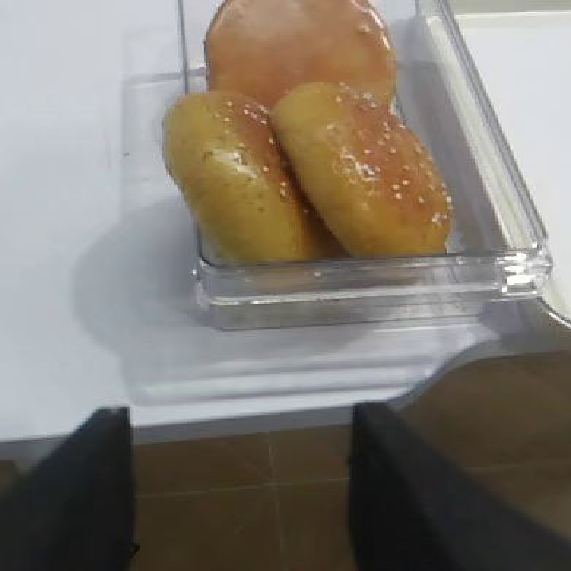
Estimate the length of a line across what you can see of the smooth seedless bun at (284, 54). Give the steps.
Physical size ≈ 9.1 cm
Edges: (206, 54), (393, 54)
Apparent size = 393 - 206 = 187 px
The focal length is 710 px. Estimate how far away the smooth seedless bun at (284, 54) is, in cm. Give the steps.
Depth = focal length * physical size / apparent size = 710 * 9.1 / 187 = 34.6 cm
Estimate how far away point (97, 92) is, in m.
0.39
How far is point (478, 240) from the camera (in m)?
0.32
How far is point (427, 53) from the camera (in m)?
0.39
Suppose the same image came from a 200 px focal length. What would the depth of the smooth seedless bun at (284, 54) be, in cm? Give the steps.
Depth = focal length * physical size / apparent size = 200 * 9.1 / 187 = 9.7 cm
